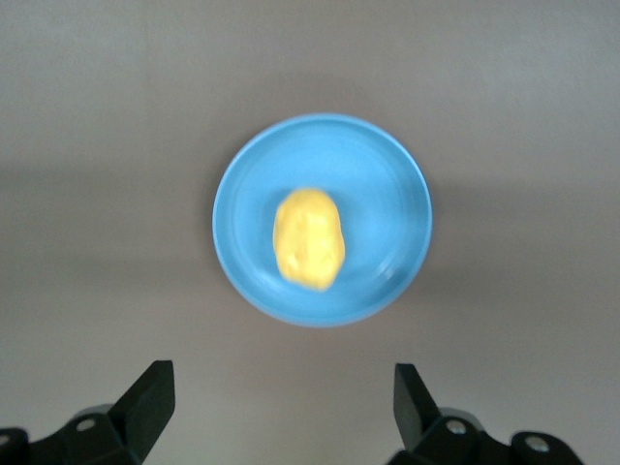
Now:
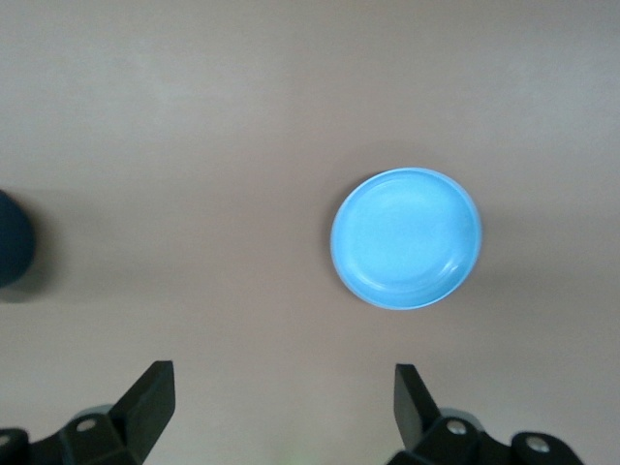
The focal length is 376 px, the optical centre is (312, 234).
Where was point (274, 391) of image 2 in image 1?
hidden
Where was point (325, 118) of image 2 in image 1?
[195, 29]
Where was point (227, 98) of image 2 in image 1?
out of view
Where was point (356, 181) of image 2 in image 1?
[250, 134]
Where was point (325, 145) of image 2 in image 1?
[199, 75]
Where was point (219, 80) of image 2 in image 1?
out of view
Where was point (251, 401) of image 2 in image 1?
hidden
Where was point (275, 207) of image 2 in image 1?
[127, 174]
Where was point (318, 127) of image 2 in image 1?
[185, 43]
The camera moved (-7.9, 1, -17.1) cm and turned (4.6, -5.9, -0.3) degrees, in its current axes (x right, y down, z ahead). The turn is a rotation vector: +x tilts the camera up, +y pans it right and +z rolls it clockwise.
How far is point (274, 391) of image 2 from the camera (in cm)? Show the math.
In image 1: hidden, so can't triangulate
Depth by eye ≈ 59.3 cm
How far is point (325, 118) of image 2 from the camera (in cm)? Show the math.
In image 1: (195, 29)
Lens distortion: small
With the camera's turn undone = (195, 29) rotated by (-4.6, 5.9, 0.3) degrees = (241, 71)
Parallax in x = 241 - 325 = -84 px
Pixels from centre = 241 - 312 = -71 px
Depth = (focal length × move right - pixels from centre × move ahead) / parallax = (376 × (-7.9) - (-71) × (-17.1)) / (-84) = (-2970.4 - 1214.1) / (-84) = -4184.5 / (-84) = 49.8 cm
